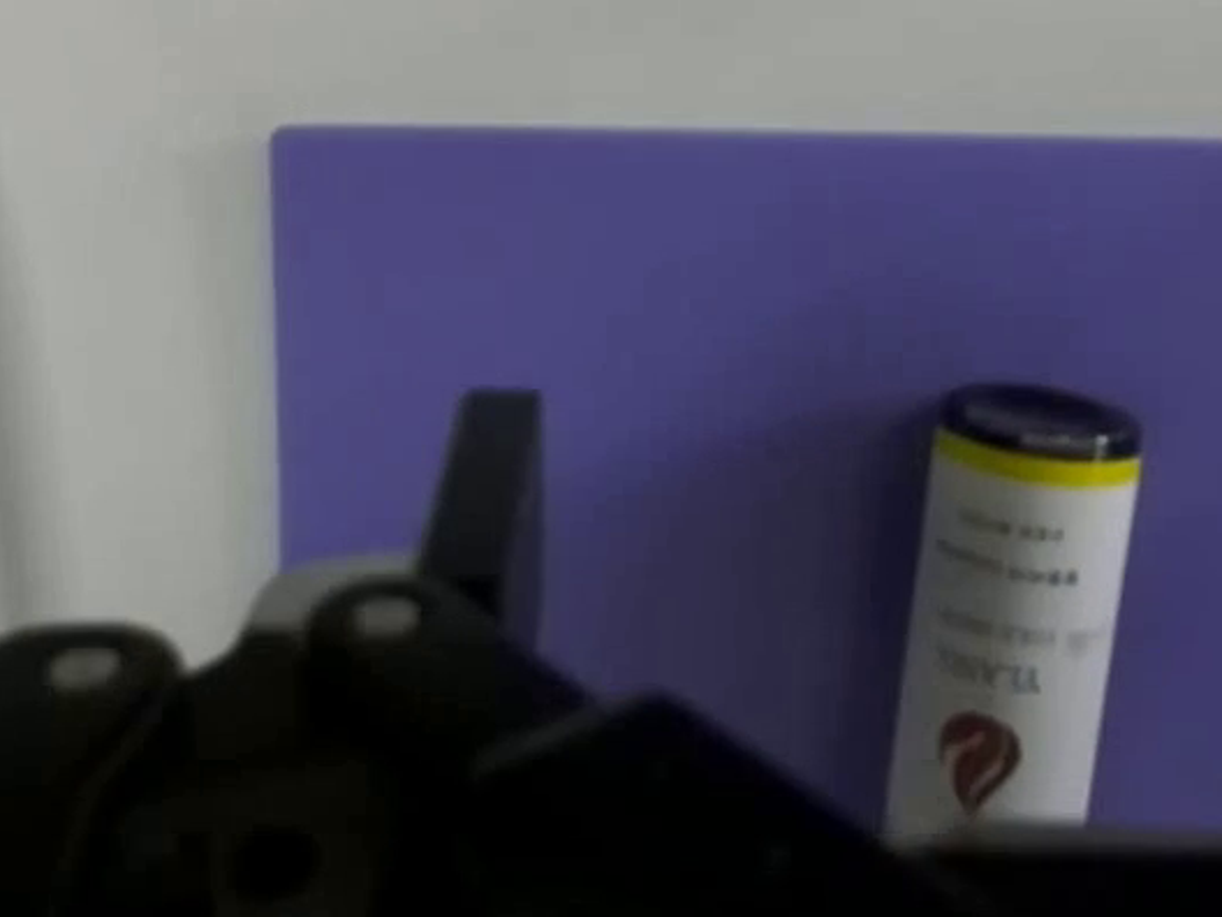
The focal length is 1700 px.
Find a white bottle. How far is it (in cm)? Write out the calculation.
Pixel: (1035, 459)
Edges: (913, 606), (1113, 633)
Size in the image = sqrt((1113 - 913)^2 + (633 - 606)^2) = 202 px
True size: about 2.4 cm
Depth = focal length * true size / size in the image = 1700 * 2.4 / 202 = 20.2 cm
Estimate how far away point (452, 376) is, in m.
0.22
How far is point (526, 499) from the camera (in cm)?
13.8
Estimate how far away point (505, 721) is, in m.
0.10
